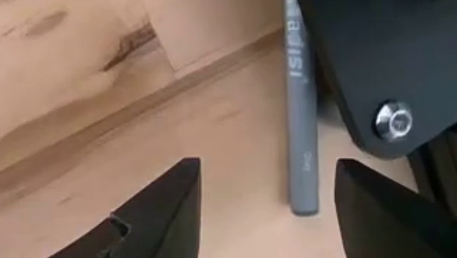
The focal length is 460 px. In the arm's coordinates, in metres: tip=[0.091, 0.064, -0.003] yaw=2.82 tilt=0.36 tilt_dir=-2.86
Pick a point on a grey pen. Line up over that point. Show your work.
Grey pen: pixel (298, 123)
Spot straight below the gripper: (255, 160)
Offset right in the picture ~ 0.010 m
Offset up in the picture ~ 0.011 m
Picture right, in the arm's axes = (cos(yaw), sin(yaw)) = (cos(2.82), sin(2.82)) = (-0.949, 0.316)
Picture up, in the arm's axes = (-sin(yaw), cos(yaw)) = (-0.316, -0.949)
Move = offset right * picture right + offset up * picture up = 0.010 * (-0.949, 0.316) + 0.011 * (-0.316, -0.949) = (-0.013, -0.007) m
New position = tip + move = (0.091, 0.064) + (-0.013, -0.007) = (0.078, 0.057) m
Distance to move = sqrt((-0.013)**2 + (-0.007)**2) = 0.015 m
Lined up before the move (within 0.02 m)? 0.015 < 0.02, so yes
